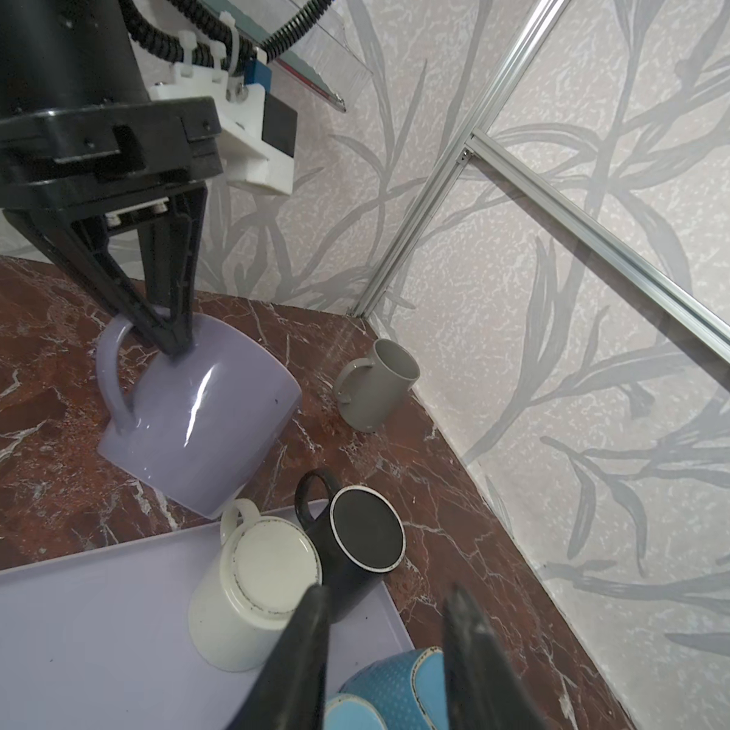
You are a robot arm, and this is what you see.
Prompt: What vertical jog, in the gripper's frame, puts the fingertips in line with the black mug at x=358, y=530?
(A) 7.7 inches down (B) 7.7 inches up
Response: (A) 7.7 inches down

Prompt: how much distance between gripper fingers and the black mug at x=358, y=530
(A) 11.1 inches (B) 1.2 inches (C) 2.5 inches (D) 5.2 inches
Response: (A) 11.1 inches

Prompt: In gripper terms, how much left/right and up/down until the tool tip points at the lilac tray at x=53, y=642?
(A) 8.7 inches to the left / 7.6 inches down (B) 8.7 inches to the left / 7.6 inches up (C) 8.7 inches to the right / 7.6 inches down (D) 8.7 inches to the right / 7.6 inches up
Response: (A) 8.7 inches to the left / 7.6 inches down

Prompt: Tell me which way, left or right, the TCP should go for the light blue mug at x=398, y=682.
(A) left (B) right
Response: (B) right

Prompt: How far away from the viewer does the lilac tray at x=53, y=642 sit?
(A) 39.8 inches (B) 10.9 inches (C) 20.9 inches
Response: (B) 10.9 inches

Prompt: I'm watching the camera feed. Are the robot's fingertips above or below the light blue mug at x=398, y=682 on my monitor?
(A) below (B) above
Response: (B) above

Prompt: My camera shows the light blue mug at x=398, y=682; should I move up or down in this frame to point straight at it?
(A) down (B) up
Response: (A) down

